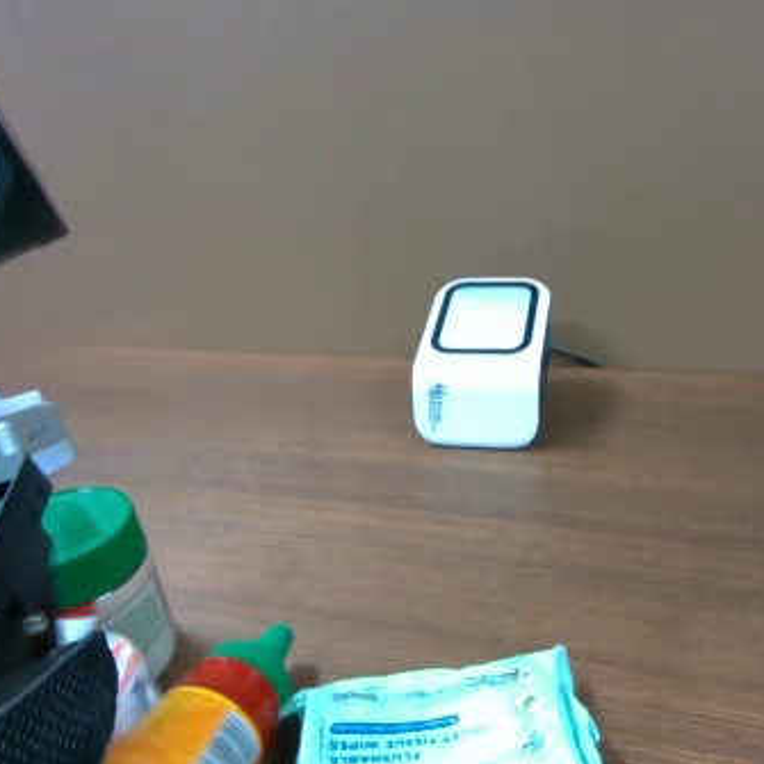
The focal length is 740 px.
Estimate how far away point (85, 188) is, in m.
0.70
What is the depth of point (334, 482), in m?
0.50
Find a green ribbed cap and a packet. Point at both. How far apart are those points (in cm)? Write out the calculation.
Green ribbed cap: pixel (92, 523), depth ≈ 32.0 cm
Packet: pixel (429, 742), depth ≈ 27.4 cm
Difference across the image ≈ 16.7 cm
Depth difference = 32.0 - 27.4 = 4.6 cm
Distance = √(difference across the image² + depth difference²) = √(16.7² + 4.6²) = 17.3 cm
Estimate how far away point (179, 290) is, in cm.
72.7
